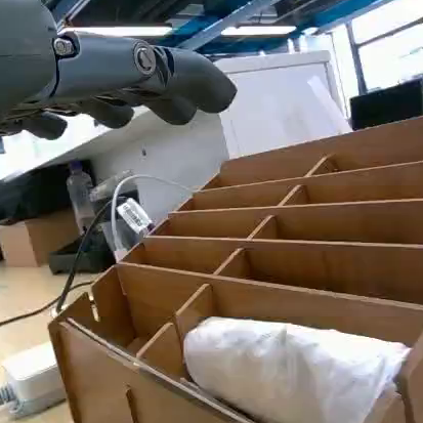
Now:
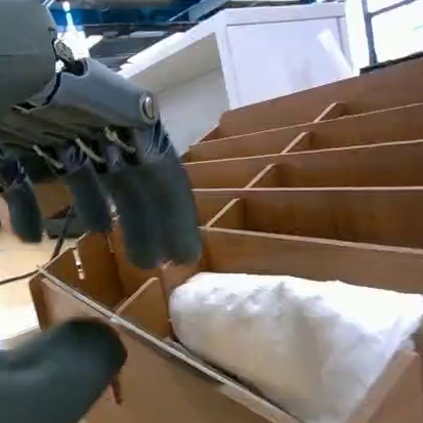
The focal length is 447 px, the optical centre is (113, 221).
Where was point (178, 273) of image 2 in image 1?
[191, 318]
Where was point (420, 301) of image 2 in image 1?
[400, 349]
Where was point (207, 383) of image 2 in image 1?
[223, 421]
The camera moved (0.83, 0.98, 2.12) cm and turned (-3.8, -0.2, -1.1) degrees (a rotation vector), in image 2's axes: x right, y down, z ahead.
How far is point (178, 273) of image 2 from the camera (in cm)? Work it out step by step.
In image 1: (191, 318)
Lens distortion: small
Corrected for the turn = (191, 318) rotated by (3.8, 0.2, 1.1) degrees = (190, 289)
Disparity in y = 289 − 273 = 16 px
Pixels from centre = 289 − 221 = 68 px
Depth = (focal length × move down − pixels from centre × move ahead) / disparity = (447 × 0.98 − 68 × 2.12) / 16 = (438.06 − 144.16) / 16 = 293.9 / 16 = 18.4 cm
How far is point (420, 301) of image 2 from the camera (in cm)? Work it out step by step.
In image 1: (400, 349)
Lens distortion: small
Corrected for the turn = (400, 349) rotated by (3.8, 0.2, 1.1) degrees = (395, 323)
Disparity in x = 395 − 420 = -25 px
Pixels from centre = 395 − 113 = 282 px
Depth = (focal length × move right − pixels from centre × move ahead) / disparity = (447 × 0.83 − 282 × 2.12) / (-25) = (371.01 − 597.84) / (-25) = -226.83 / (-25) = 9.1 cm
